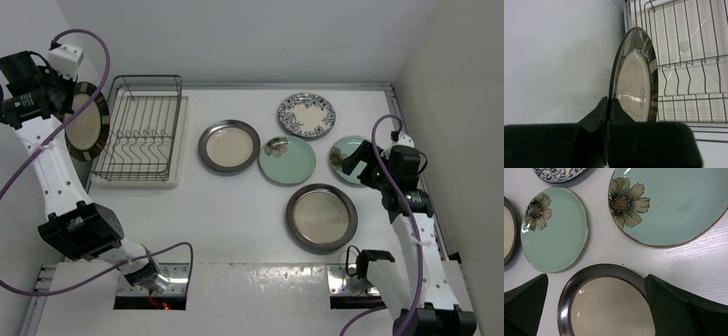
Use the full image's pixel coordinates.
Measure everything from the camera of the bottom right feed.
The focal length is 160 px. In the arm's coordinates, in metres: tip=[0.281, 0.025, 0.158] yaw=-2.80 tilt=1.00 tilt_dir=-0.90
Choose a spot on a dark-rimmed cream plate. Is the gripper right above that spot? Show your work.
Dark-rimmed cream plate: at (608, 314)
Where the gripper would land: (635, 271)
Offset right in the image: about -0.062 m
Offset up in the image: about -0.087 m
Image right, in the arm's axes = (cos(yaw), sin(yaw)) = (cos(-2.80), sin(-2.80)) = (-0.942, -0.335)
Image up, in the arm's axes = (-sin(yaw), cos(yaw)) = (0.335, -0.942)
Move = offset right * image right + offset up * image up = -0.062 * (-0.942, -0.335) + (-0.087) * (0.335, -0.942) = (0.029, 0.103) m
Goal = tip + move = (0.281, 0.025) + (0.029, 0.103) = (0.310, 0.128) m
Distance to move = sqrt(0.029^2 + 0.103^2) = 0.107 m
Lined up (within 0.02 m)? 0.107 >= 0.02, so no
